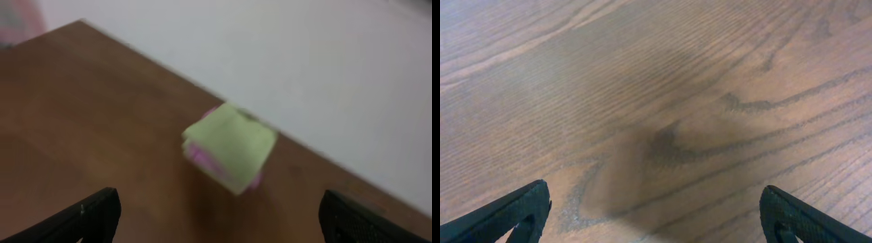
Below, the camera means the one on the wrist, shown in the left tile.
The lateral shift required before the jaws line up with the folded green cloth located at x=228, y=146 is 0.9 in right.
The along-axis distance from the fingertips to the folded green cloth located at x=228, y=146 works out to 12.3 in.
